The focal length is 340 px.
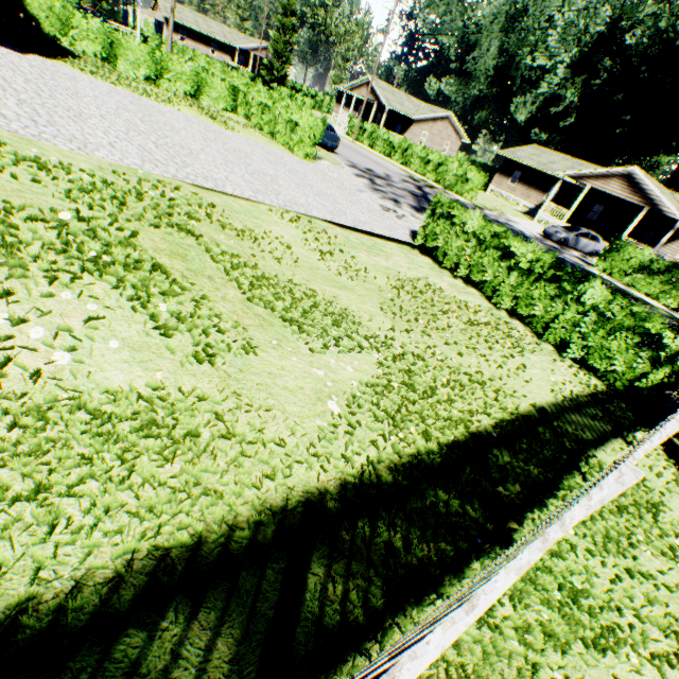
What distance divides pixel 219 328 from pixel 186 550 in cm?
211

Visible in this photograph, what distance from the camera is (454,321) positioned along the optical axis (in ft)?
25.5

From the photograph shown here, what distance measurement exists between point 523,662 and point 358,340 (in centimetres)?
354

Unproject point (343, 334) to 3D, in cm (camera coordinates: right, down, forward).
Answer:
(5, -7, 493)

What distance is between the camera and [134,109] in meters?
10.9

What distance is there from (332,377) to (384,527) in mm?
1704

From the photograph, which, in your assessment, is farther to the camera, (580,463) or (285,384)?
(580,463)

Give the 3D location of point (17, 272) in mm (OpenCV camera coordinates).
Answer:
(-2501, -523, 2637)

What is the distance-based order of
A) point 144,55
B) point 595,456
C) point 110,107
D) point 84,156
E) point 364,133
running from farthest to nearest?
1. point 364,133
2. point 144,55
3. point 110,107
4. point 84,156
5. point 595,456

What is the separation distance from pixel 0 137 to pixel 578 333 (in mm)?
12391

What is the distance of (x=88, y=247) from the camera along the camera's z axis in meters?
3.01

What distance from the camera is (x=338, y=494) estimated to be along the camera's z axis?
2.68 m

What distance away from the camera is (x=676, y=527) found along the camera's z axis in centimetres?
473

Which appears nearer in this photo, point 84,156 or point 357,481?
point 357,481

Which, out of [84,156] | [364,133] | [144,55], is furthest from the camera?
[364,133]

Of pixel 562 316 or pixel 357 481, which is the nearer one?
pixel 357 481

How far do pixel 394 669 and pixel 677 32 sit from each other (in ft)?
199

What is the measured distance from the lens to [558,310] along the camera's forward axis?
8.45m

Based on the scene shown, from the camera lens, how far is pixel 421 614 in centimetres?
230

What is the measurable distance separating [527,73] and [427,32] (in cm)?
3126

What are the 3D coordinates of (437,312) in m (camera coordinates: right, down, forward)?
(2.25, -0.62, 7.79)

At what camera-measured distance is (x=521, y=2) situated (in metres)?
64.3

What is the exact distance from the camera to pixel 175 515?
2.07 metres
